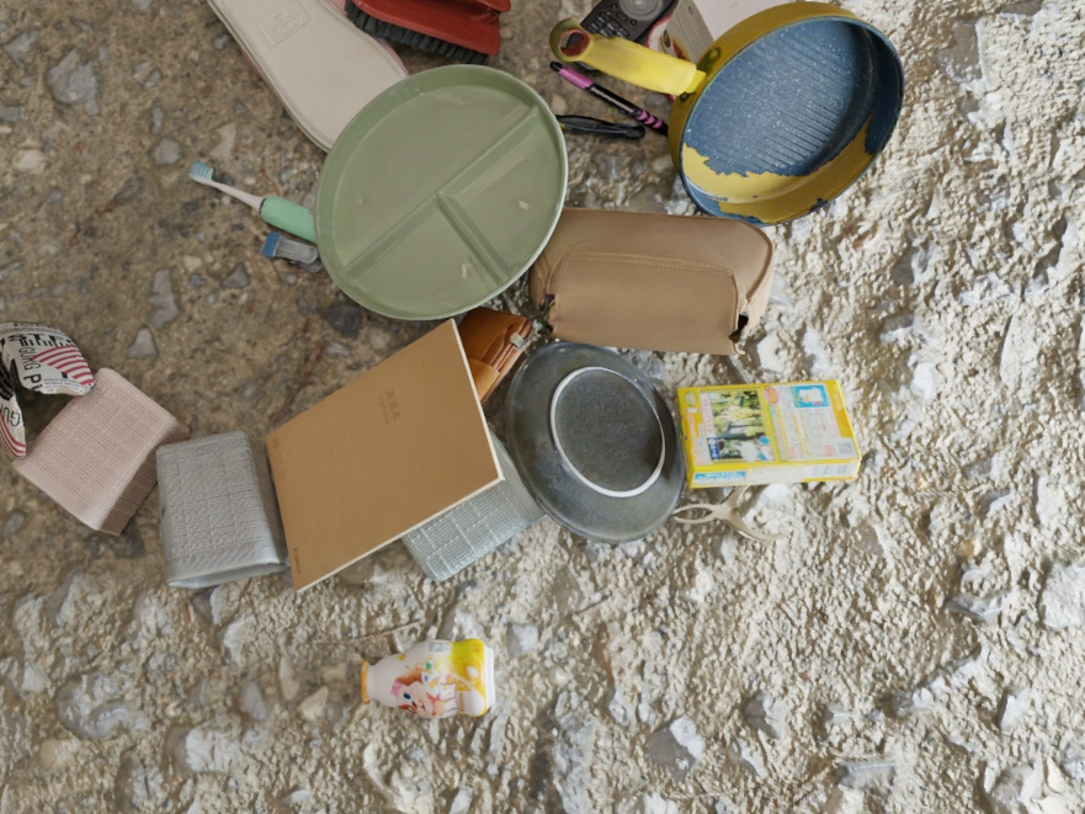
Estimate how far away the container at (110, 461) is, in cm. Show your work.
Edge pixels: (145, 393), (58, 504)
Physical size ≈ 12.0 cm
Apparent size = √((145 - 58)² + (504 - 393)²) = 141 px
Focal length ≈ 1130 px
Depth = focal length × physical size / apparent size = 1130 × 12.0 / 141 = 96.2 cm
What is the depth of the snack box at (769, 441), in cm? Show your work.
Edge pixels: (682, 439), (853, 429)
Physical size ≈ 14.4 cm
Apparent size = √((853 - 682)² + (439 - 429)²) = 171 px
Depth = focal length × physical size / apparent size = 1130 × 14.4 / 171 = 95.2 cm
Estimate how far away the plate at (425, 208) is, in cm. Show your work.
Edge pixels: (315, 192), (567, 192)
Physical size ≈ 21.1 cm
Apparent size = 567 - 315 = 252 px
Depth = focal length × physical size / apparent size = 1130 × 21.1 / 252 = 94.6 cm
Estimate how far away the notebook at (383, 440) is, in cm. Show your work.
Edge pixels: (452, 321), (296, 589)
Physical size ≈ 25.2 cm
Apparent size = √((452 - 296)² + (589 - 321)²) = 310 px
Depth = focal length × physical size / apparent size = 1130 × 25.2 / 310 = 91.9 cm
